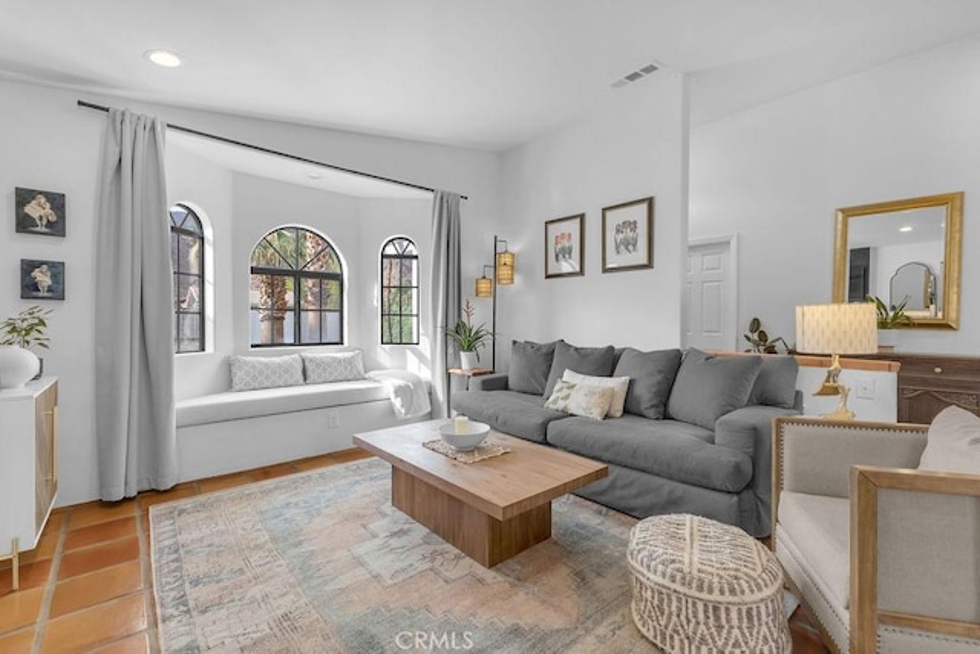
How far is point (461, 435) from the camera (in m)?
2.40
